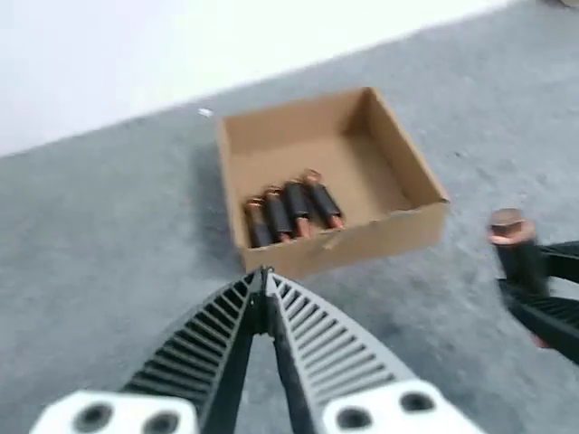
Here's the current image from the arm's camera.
From this vantage point, how far off is point (210, 279), in mm?
=> 321 mm
From the camera's point of view, is point (185, 291) more than 550 mm away? Write 1 for yes and 0 for no.
=> 0
Tell me how far into the scene point (418, 282) sits, measured from the camera. Answer in mm.
=> 300 mm
Ranking point (31, 416) and point (253, 163) by distance from the camera, which comes out farther?
=> Point (253, 163)
What's the depth of point (266, 393) in this frame, in mm?
=> 262 mm
What's the straight distance from point (185, 291) over to point (253, 163), in mm?
=> 143 mm
how far is point (210, 279) from point (553, 167) in real life
Answer in mm.
=> 303 mm
